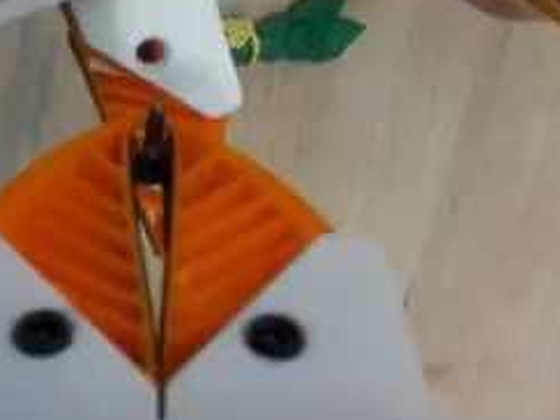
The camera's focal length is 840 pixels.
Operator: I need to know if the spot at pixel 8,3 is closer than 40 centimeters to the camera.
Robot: Yes
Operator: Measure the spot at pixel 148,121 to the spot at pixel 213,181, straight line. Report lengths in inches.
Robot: 0.9 inches
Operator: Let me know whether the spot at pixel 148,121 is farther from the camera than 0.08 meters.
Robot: Yes
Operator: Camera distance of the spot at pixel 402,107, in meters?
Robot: 0.473 meters
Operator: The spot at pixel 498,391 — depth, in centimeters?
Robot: 57.4 centimeters
